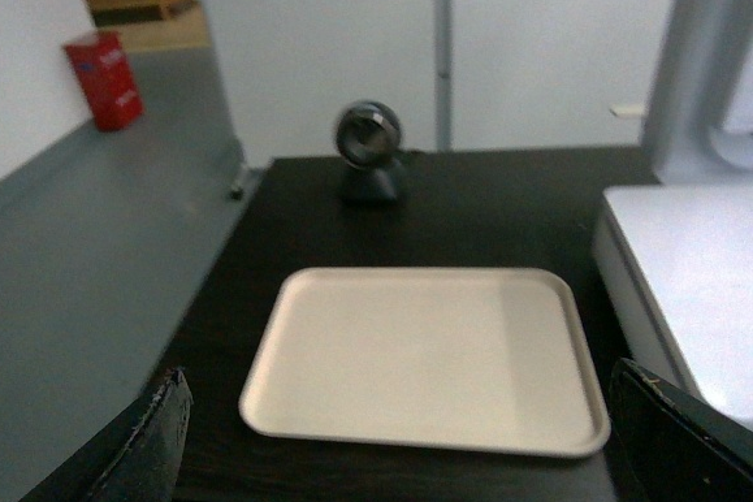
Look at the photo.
### Give me the side offset to the scale, measured from the fingertips. Use millimetres.
right: 238

### How far away does the scale sit from the point where this was shot in millimetres? Just the number.
404

